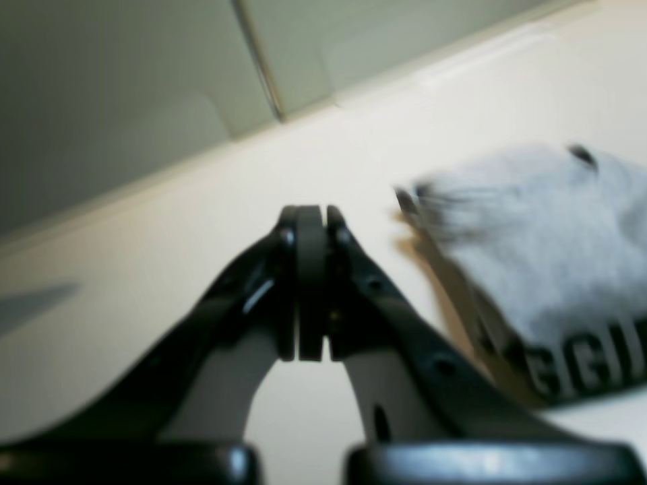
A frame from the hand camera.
### I need to know: is pixel <439, 356> over 2.6 centimetres from the camera?
Yes.

### Which one's nearer, pixel <203, 164> or pixel <624, 104>?
Pixel <624, 104>.

### Please determine whether pixel <591, 397> is closer to the camera than pixel <381, 180>.
Yes.

